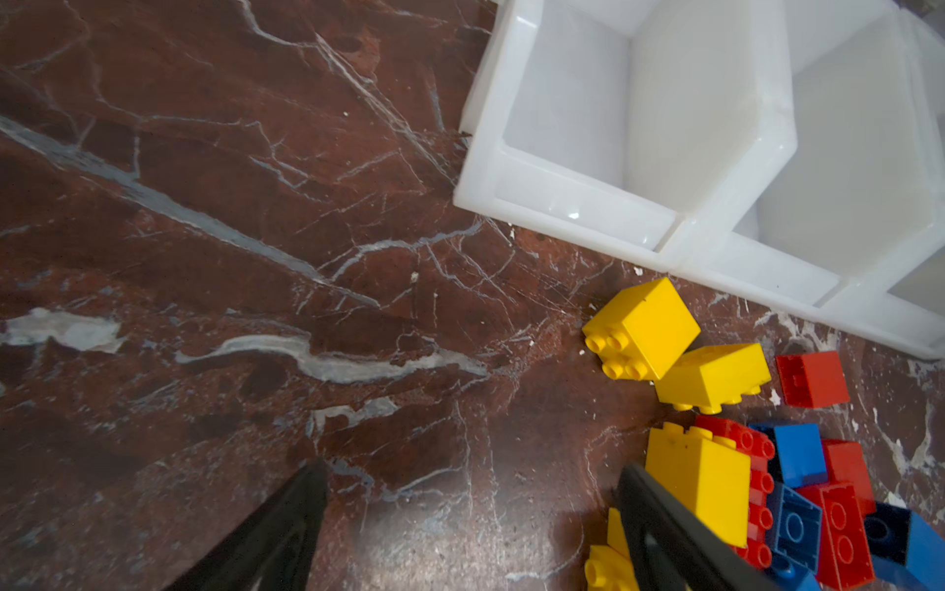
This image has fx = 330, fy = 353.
| 3D distance between the blue lego at (x=792, y=538) and the yellow lego at (x=641, y=331) | 6 in |
| the red lego at (x=812, y=374) vs the glossy yellow studded brick at (x=697, y=464) nearer | The glossy yellow studded brick |
| farther from viewpoint the blue lego at (x=792, y=538) vs the yellow lego at (x=641, y=331) | The blue lego |
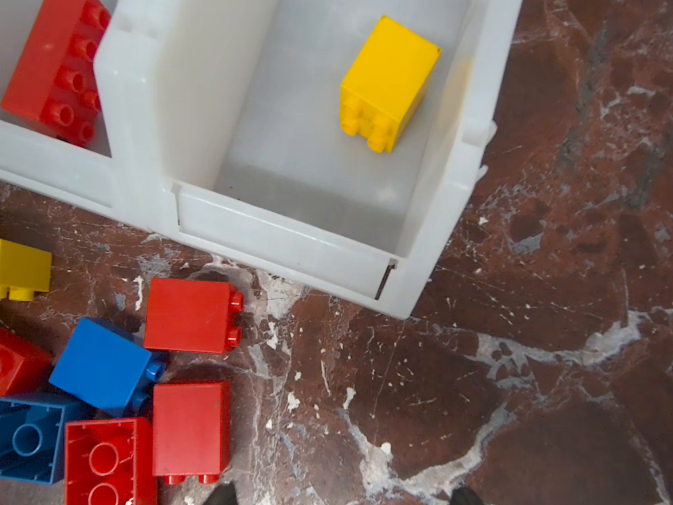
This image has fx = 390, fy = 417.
| 3D distance between the blue lego at (x=26, y=446) and the yellow brick at (x=383, y=86) | 9 in |
